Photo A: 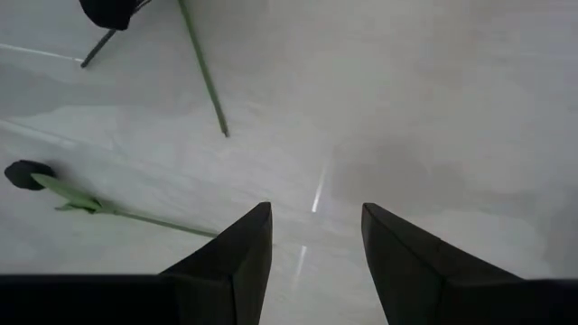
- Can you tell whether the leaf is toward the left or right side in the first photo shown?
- left
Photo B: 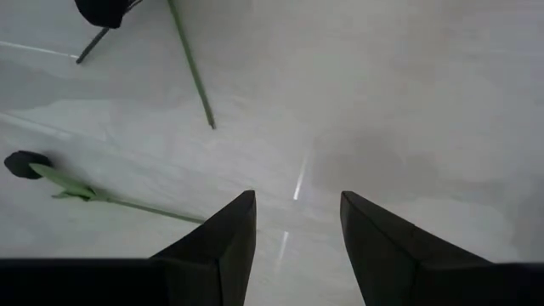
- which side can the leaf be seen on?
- left
